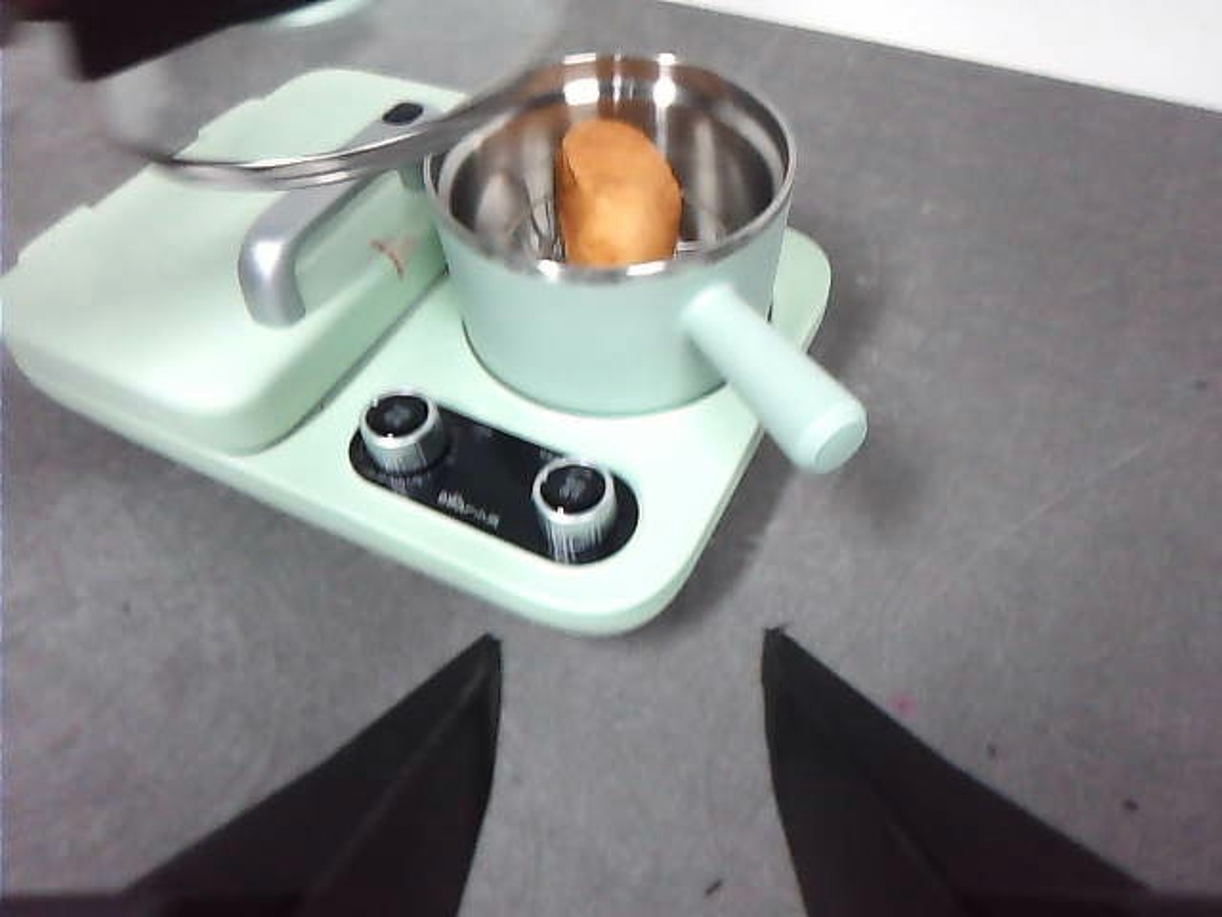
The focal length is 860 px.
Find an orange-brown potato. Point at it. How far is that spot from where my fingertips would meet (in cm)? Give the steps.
Where the fingertips would meet: pixel (633, 662), depth ≈ 12.3 cm
Orange-brown potato: pixel (617, 190), depth ≈ 36.0 cm
Ahead = object depth − fingertip depth = 36.0 − 12.3 = 23.7 cm
Right of the fingertips ≈ -0.5 cm
Down from the fingertips ≈ -14.1 cm
Total distance = √(ahead² + right² + down²) = √(23.7² + (-0.5)² + (-14.1)²) = 27.6 cm
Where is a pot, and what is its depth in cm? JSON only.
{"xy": [634, 339], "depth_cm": 34.7}
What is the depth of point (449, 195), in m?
0.37
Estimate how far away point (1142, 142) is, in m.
0.60
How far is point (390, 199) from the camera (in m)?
0.43
